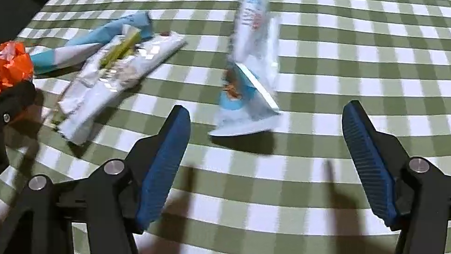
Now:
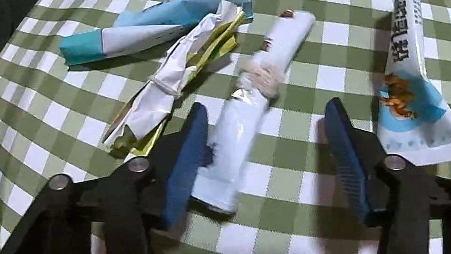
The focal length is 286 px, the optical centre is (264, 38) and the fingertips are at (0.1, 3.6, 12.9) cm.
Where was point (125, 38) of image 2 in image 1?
[68, 53]
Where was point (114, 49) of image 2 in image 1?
[61, 61]
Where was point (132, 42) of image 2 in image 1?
[71, 56]
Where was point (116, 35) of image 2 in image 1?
[62, 52]
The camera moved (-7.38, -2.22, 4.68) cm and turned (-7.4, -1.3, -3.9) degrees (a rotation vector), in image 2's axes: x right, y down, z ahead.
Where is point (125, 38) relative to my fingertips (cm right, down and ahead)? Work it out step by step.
Match in image 1: (68, 53)
Lens distortion: too large to triangulate
Estimated depth ~ 14.0 cm
Right of the camera ~ -7.5 cm
Down from the camera ~ 0.0 cm
From the fingertips = (right, down, depth) - fingertips = (-7.5, 0.0, 14.0) - (0.1, 3.6, 12.9) = (-7.6, -3.6, 1.1) cm
Between the fingers? no
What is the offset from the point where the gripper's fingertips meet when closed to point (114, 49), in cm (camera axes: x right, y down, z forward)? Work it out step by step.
Match in image 1: (61, 61)
Lens distortion: too large to triangulate
Estimated depth ~ 13.9 cm
Right of the camera ~ -8.2 cm
Down from the camera ~ 0.6 cm
From the fingertips = (right, down, depth) - fingertips = (-8.2, 0.6, 13.9) - (0.1, 3.6, 12.9) = (-8.3, -3.0, 1.0) cm
Between the fingers? no
